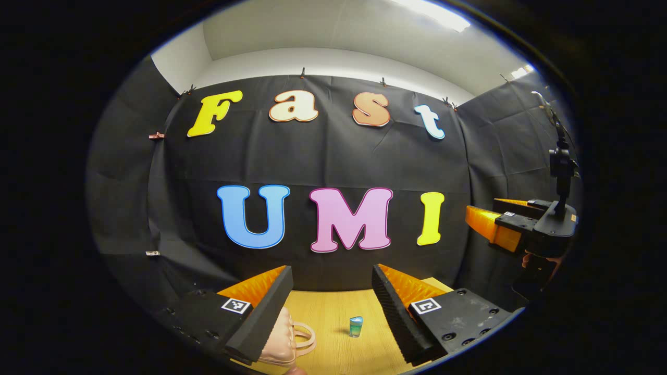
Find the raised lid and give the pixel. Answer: Not in this picture
